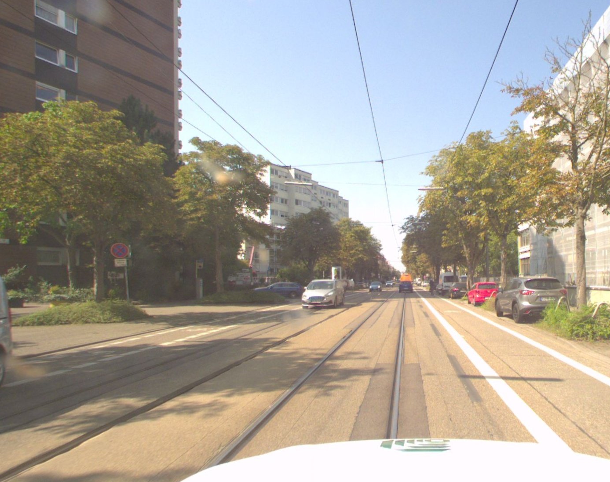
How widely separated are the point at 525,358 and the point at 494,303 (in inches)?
500

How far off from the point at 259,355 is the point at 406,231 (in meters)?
56.1

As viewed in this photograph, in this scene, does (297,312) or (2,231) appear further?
(2,231)

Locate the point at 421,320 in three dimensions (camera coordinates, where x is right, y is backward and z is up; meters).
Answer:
(4.28, -14.84, -2.85)

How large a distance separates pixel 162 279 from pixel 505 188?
2356 cm

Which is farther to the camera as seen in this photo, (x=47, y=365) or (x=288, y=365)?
(x=47, y=365)

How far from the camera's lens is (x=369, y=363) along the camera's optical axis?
7.50 meters

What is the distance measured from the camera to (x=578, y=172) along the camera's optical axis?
417 inches

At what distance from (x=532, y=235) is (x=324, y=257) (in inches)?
1092

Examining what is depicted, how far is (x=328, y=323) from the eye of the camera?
584 inches

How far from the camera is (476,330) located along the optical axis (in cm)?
1156

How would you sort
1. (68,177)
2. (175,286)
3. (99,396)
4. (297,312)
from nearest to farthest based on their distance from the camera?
(99,396)
(68,177)
(297,312)
(175,286)

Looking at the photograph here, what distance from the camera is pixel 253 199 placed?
1186 inches

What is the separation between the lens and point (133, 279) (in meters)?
31.7

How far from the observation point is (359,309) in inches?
852

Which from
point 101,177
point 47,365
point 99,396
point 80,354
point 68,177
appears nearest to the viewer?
point 99,396

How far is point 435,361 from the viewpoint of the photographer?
7.26m

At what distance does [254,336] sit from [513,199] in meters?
15.8

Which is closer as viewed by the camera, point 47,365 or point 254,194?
point 47,365

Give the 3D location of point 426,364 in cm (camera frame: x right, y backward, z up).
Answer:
(214, -709, -213)

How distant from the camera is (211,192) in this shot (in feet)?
94.7

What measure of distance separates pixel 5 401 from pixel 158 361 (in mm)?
2664

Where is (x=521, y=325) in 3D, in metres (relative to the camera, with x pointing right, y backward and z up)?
(7.24, -12.88, -2.74)
